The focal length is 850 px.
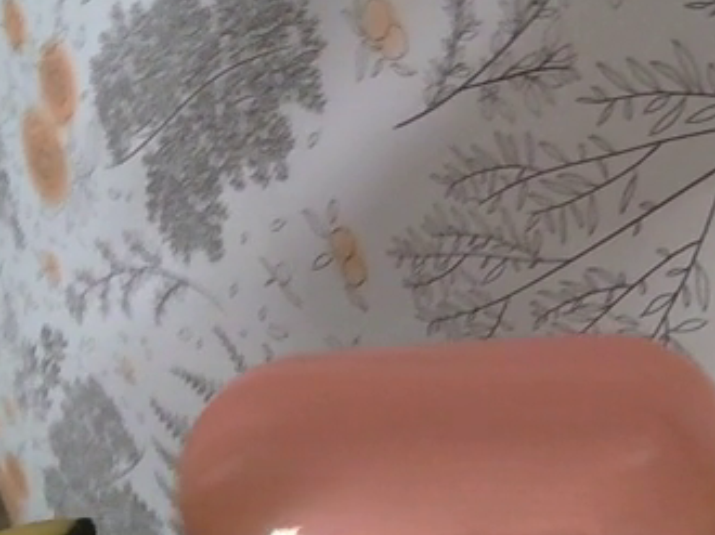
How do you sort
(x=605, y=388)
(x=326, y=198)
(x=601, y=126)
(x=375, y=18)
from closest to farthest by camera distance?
(x=605, y=388), (x=601, y=126), (x=375, y=18), (x=326, y=198)

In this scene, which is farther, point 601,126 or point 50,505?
point 50,505

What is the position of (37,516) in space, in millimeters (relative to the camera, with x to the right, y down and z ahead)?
(-185, 144, 512)

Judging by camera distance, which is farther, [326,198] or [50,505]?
[50,505]

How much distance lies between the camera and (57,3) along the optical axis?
0.314 m

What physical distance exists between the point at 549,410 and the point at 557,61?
99 millimetres

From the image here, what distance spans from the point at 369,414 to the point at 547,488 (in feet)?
0.061

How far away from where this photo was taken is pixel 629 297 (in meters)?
0.165

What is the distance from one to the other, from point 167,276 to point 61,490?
21.5 cm

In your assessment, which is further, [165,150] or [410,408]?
[165,150]

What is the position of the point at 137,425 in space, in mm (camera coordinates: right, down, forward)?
(-91, 66, 365)

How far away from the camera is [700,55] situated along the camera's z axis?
0.460 feet

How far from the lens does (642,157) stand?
0.154 m

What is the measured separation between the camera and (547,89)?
0.544ft

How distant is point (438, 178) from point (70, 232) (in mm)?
216

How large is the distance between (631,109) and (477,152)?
0.040 metres

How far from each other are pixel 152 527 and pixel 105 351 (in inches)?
3.24

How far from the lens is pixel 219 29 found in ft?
0.798

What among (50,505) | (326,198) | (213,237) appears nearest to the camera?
(326,198)

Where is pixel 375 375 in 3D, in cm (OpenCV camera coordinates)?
(0.2, 1.1, 8.9)

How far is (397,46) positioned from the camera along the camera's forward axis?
0.193 m

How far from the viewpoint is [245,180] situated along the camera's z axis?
25.4cm

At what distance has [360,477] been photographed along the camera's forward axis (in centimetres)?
8.4
